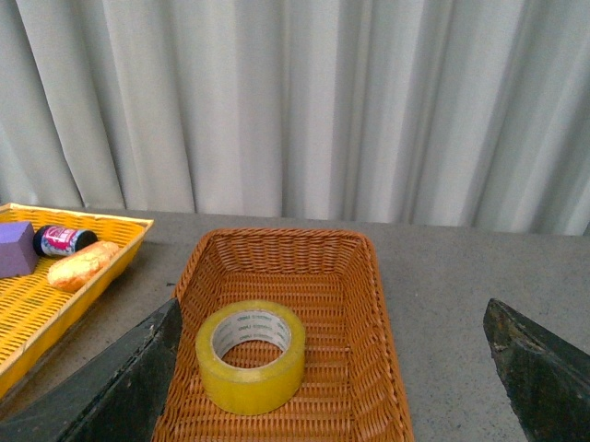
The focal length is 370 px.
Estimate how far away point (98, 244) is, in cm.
52.4
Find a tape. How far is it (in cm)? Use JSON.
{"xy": [246, 391], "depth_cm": 32.7}
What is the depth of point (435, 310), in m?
0.49
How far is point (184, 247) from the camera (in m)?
0.62
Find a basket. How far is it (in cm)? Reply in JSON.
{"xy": [320, 273], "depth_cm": 53.7}
